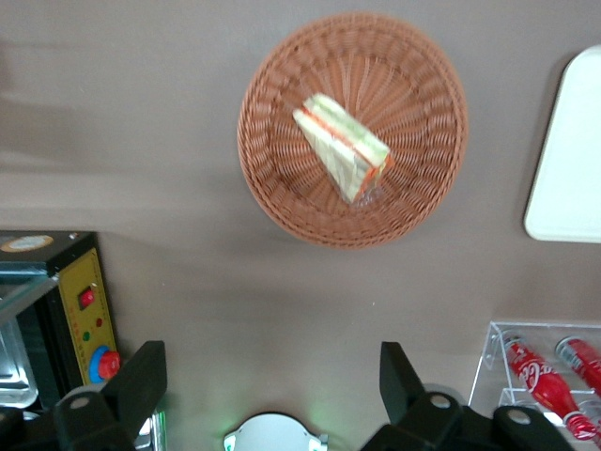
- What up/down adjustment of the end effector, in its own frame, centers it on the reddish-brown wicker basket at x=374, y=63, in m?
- up: 0.214 m
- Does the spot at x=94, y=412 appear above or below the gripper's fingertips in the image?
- below
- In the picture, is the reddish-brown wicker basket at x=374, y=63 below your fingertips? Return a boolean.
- false
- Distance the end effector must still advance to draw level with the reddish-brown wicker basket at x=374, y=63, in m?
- roughly 0.345 m
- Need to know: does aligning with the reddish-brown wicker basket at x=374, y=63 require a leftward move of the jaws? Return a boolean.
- false
